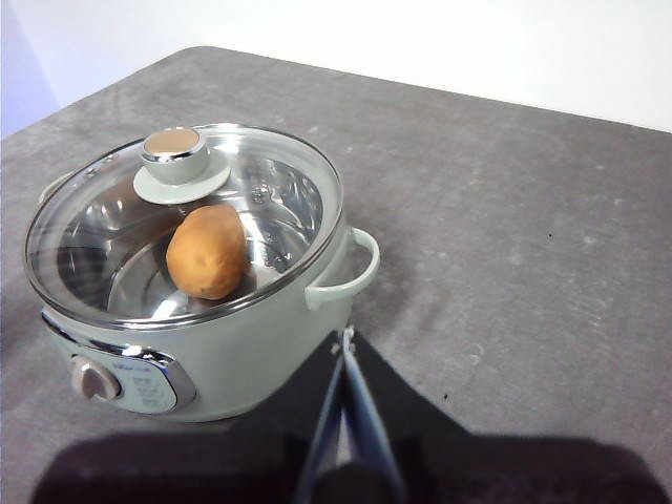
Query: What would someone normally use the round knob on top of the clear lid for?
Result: Lifting the lid
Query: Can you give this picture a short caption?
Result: Electric cooker on a grey table
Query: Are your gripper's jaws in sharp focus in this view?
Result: No, the jaws at the bottom of the view look dark and blurry.
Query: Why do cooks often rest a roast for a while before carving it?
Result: Resting lets the juices settle back into the meat so fewer run out when it is cut.
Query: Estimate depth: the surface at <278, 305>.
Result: about 31.5 cm
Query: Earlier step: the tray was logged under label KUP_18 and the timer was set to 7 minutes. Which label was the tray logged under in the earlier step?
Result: The tray was logged under label KUP_18.
